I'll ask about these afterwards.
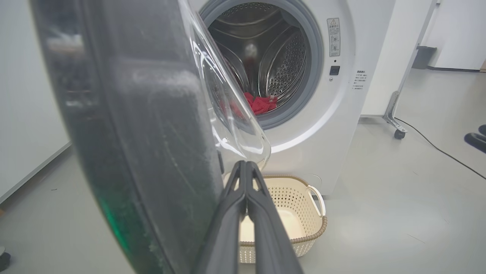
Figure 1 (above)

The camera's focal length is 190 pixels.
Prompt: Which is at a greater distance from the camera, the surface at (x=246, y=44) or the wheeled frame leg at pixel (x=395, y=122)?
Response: The wheeled frame leg at pixel (x=395, y=122)

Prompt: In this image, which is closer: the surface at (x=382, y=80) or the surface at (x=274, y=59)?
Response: The surface at (x=274, y=59)

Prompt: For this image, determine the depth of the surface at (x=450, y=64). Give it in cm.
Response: ~241.4 centimeters

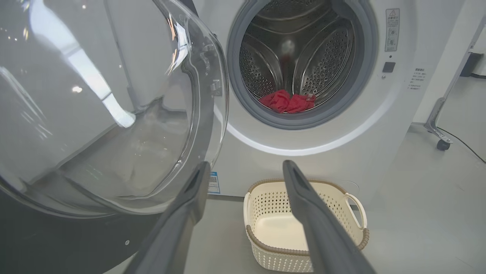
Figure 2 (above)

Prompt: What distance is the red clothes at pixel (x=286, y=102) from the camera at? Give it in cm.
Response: ~53.4 centimeters

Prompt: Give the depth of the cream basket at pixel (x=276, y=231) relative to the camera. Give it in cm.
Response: ~54.4 centimeters

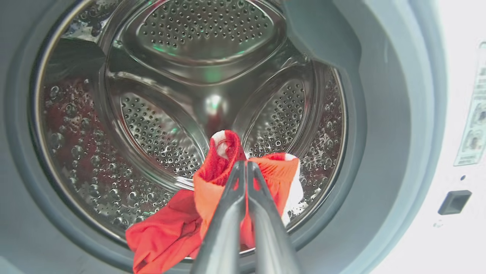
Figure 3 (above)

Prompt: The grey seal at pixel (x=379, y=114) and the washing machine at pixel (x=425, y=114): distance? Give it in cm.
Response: ~2.1 centimeters

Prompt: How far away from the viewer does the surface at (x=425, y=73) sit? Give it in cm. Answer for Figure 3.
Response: ~8.7 centimeters

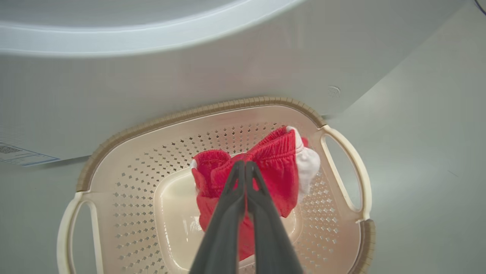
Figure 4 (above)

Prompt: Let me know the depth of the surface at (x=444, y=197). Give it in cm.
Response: ~33.8 centimeters

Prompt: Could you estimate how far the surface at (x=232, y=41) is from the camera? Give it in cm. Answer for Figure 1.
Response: ~72.4 centimeters

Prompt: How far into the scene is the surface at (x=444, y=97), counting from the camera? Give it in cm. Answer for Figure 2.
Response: ~91.0 centimeters

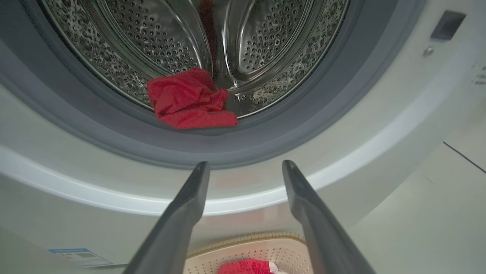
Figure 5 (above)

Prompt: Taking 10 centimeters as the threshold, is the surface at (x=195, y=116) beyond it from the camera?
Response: Yes

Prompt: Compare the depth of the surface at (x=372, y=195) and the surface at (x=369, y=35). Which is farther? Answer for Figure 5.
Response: The surface at (x=372, y=195)

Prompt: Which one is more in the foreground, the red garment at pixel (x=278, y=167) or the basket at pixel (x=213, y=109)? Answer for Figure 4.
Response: The red garment

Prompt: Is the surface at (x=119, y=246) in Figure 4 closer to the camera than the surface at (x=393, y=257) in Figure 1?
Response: Yes

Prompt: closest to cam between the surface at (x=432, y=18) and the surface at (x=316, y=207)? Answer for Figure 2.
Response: The surface at (x=316, y=207)

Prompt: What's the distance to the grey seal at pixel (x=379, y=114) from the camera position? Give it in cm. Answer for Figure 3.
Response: ~10.9 centimeters

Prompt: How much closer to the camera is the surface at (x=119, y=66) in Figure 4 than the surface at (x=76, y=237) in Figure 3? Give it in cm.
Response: 3.5 centimeters

